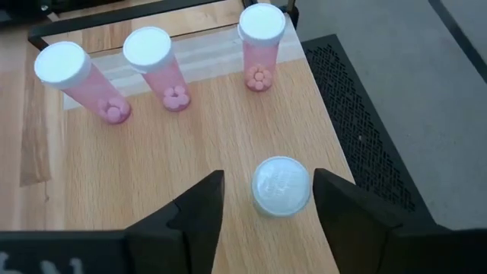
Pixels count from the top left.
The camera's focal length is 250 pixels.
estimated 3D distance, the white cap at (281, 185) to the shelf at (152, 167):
4 in
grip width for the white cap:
1 in
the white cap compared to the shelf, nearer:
the white cap
